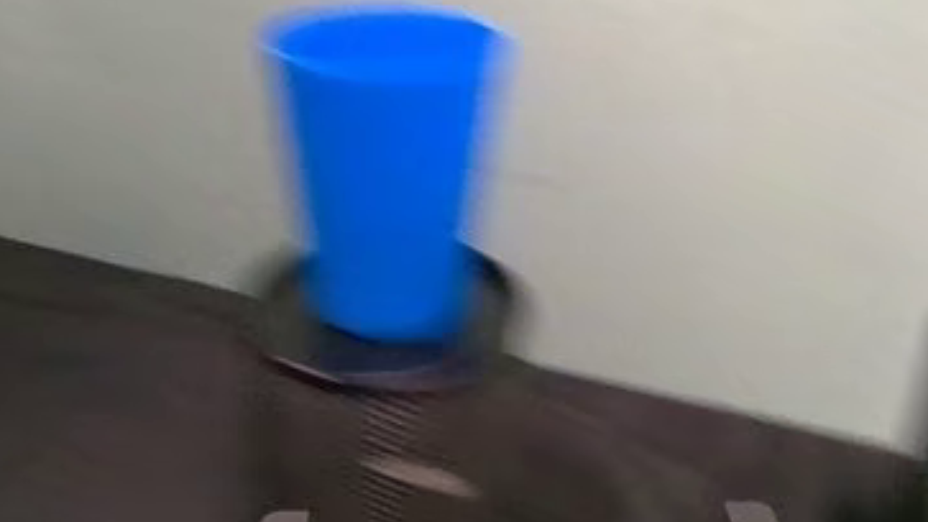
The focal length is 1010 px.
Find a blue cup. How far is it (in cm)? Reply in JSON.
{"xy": [387, 83], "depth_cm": 24.1}
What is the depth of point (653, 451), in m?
0.39
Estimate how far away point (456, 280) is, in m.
0.29
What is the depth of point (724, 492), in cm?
36.5
